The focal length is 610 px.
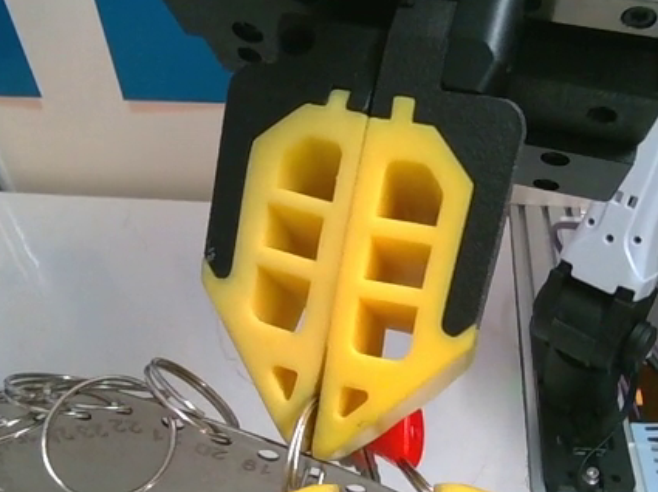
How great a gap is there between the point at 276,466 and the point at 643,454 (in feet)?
1.508

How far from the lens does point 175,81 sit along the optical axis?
774mm

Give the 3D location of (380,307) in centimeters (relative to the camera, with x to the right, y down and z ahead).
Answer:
(0.9, 1.1, 10.6)

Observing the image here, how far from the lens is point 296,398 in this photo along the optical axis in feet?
0.360

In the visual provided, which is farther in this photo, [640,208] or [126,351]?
[126,351]

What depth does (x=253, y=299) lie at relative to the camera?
111mm

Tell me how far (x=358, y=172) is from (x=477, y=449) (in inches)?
17.73

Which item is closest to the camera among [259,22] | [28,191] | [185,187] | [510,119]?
[510,119]

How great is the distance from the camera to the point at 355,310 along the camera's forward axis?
0.345 ft

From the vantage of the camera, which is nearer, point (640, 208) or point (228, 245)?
point (228, 245)

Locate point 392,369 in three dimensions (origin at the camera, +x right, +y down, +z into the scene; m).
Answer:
(0.011, 0.021, 0.104)

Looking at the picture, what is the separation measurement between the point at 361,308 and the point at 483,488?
0.424m

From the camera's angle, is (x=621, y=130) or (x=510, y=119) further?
(x=621, y=130)

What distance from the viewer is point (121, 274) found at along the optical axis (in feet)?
2.368

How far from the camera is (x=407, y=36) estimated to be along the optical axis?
3.96 inches

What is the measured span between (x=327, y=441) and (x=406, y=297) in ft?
0.099

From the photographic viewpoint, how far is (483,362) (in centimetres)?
57.4

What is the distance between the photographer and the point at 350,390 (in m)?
0.108

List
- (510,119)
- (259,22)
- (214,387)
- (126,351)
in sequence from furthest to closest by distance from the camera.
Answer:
(126,351), (214,387), (259,22), (510,119)

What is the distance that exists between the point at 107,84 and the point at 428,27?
30.44 inches

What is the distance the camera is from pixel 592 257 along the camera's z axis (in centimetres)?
42.6

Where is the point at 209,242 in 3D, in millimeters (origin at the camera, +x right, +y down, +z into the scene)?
(-21, -1, 113)

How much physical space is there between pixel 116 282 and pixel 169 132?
22.0 cm
